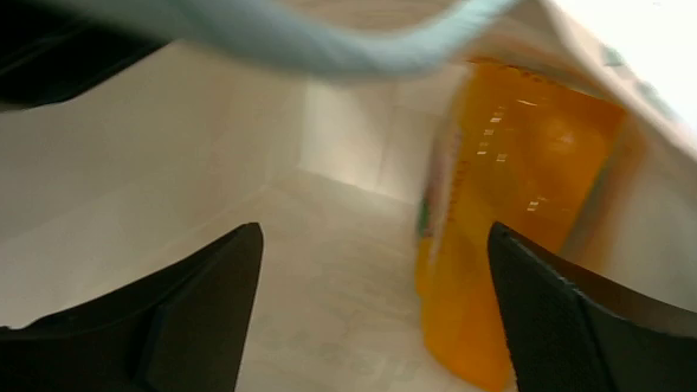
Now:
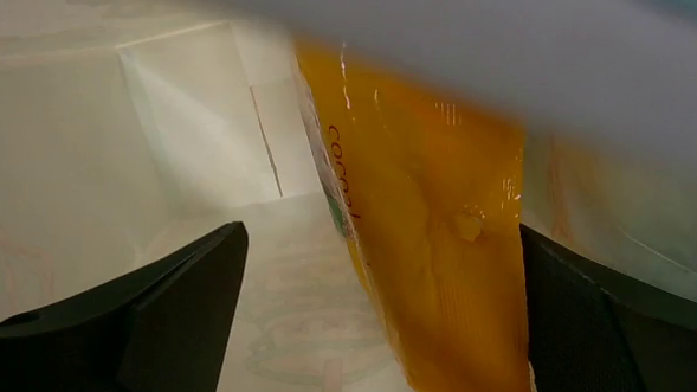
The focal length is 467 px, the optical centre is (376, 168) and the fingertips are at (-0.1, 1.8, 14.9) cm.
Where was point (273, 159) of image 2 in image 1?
[384, 161]
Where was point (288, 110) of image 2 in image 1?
[417, 134]
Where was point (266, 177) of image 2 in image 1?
[372, 171]
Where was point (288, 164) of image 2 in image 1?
[394, 170]
